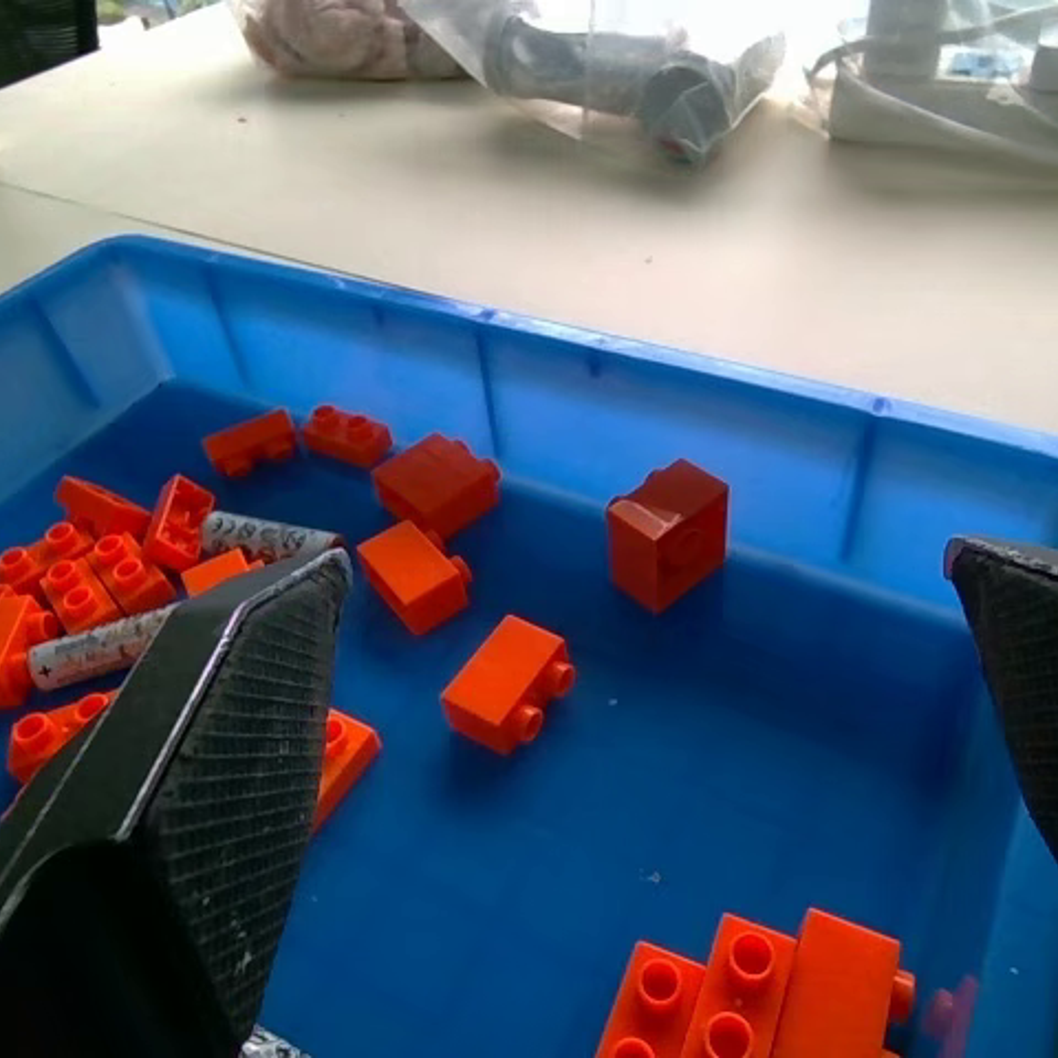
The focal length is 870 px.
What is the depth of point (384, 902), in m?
0.196
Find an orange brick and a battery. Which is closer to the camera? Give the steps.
Orange brick: pixel (657, 992), depth ≈ 16.5 cm
Battery: pixel (109, 649), depth ≈ 24.5 cm
Comparison: 16.5 < 24.5
Closer: orange brick
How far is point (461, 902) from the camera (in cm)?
19.5
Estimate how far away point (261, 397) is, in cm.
33.4
